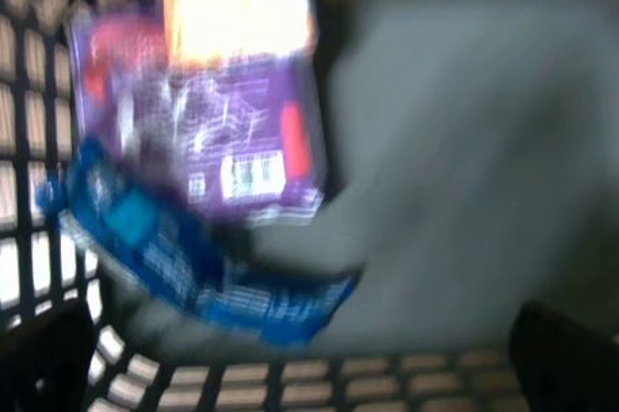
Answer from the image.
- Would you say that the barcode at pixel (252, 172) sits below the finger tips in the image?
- no
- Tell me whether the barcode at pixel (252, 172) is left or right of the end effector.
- left
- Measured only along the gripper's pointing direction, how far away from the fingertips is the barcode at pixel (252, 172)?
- ~5.7 inches
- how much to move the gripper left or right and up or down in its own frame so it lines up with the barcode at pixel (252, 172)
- left 1.0 inches, down 1.4 inches
